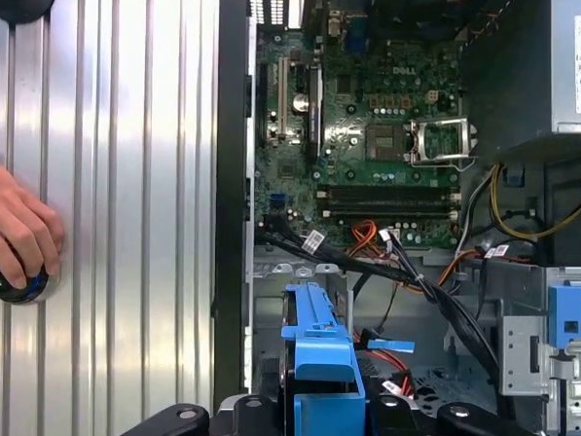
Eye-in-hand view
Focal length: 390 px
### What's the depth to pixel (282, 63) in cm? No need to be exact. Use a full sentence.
Along the camera's viewing axis, pixel (282, 63) is 43 cm out.

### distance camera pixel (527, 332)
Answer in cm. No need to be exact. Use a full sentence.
Pixel (527, 332) is at a depth of 29 cm.

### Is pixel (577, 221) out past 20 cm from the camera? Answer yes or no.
Yes.

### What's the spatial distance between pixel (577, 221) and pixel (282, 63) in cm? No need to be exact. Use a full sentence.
A string stretched from pixel (577, 221) to pixel (282, 63) would measure 35 cm.

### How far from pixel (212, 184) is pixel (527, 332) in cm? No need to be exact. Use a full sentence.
The distance separating pixel (527, 332) and pixel (212, 184) is roughly 34 cm.

